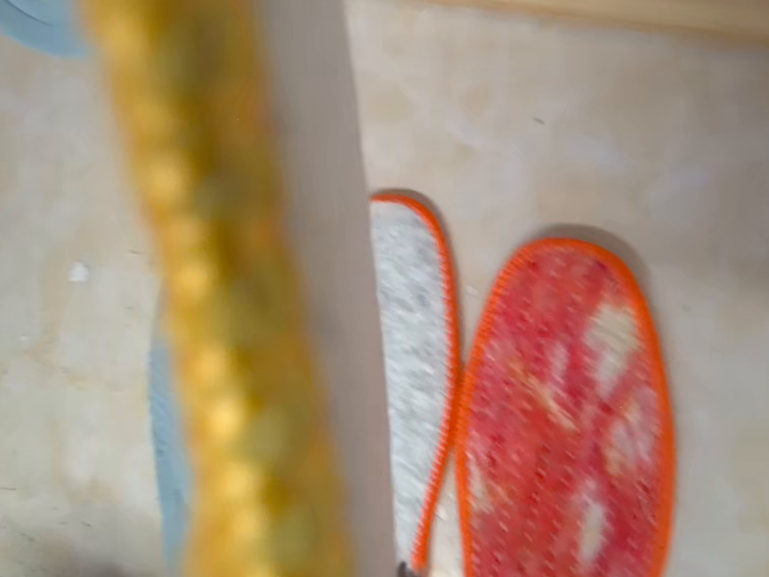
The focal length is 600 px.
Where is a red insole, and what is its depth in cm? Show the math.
Location: (564, 443)
Endpoints: (463, 536), (668, 532)
Size in pixels = √((668 - 463)² + (536 - 532)²) = 205 px
Actual size ≈ 7.2 cm
Distance = focal length × actual size / size in pixels = 600 × 7.2 / 205 = 21.1 cm
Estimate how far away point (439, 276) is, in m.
0.241
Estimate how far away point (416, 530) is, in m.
0.239
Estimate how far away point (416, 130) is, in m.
0.255
